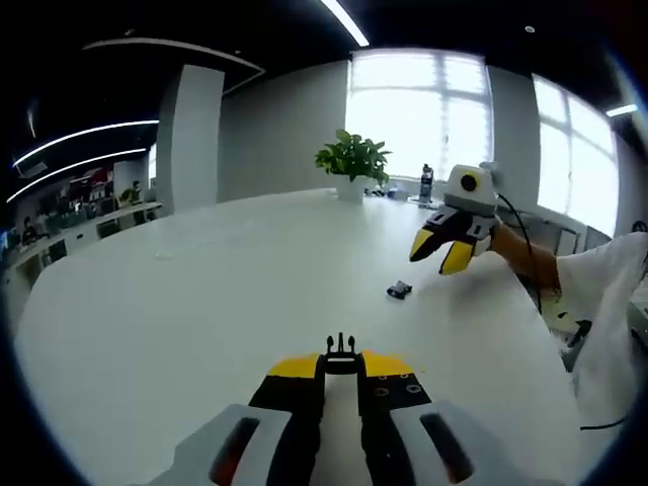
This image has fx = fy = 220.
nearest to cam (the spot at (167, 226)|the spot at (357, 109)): The spot at (167, 226)
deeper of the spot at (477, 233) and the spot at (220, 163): The spot at (220, 163)
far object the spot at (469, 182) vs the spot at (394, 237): The spot at (394, 237)
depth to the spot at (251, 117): 272.9 centimetres
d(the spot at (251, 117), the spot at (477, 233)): 361.9 centimetres
